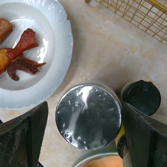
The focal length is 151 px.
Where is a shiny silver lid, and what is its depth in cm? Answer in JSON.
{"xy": [89, 114], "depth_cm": 12.4}
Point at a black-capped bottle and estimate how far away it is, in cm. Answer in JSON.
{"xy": [142, 96], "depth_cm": 16.5}
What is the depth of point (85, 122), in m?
0.125
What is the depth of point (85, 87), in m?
0.124
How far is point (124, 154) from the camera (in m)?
0.133
